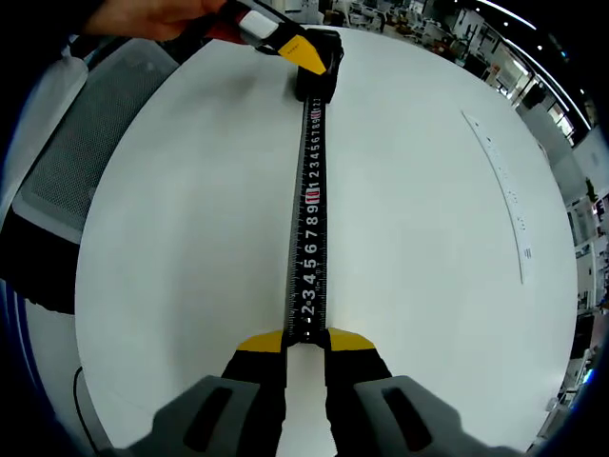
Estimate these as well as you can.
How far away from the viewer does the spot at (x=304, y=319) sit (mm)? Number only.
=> 111
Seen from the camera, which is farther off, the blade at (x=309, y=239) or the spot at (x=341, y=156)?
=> spot at (x=341, y=156)
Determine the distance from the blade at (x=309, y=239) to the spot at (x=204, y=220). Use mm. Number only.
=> 89
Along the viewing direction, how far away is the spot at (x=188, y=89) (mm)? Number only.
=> 214
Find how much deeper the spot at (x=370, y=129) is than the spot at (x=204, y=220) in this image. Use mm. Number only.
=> 38
